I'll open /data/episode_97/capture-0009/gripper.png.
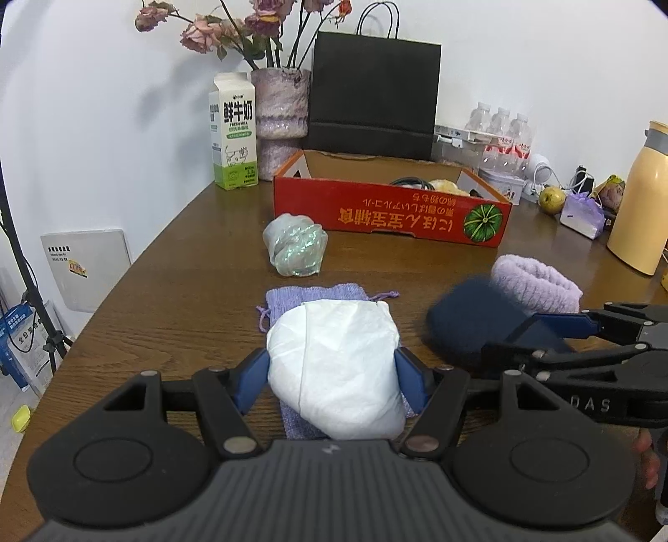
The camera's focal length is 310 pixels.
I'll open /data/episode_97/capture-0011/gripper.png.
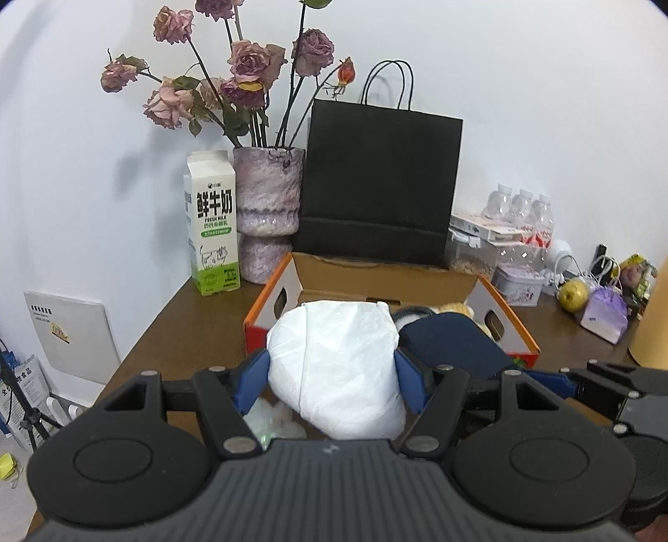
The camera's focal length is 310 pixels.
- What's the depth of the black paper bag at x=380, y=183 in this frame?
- It's about 489 mm away.
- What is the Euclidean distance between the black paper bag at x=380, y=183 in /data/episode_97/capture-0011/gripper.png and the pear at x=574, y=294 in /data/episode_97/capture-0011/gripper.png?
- Straight line: 470 mm.
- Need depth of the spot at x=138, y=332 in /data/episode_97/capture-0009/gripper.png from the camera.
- 229 mm, roughly.
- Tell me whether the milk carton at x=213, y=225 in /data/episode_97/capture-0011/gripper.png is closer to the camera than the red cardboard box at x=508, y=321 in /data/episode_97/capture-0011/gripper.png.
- no
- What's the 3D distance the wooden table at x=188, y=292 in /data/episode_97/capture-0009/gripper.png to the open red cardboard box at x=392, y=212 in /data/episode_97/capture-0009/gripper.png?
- Looks like 265 mm.
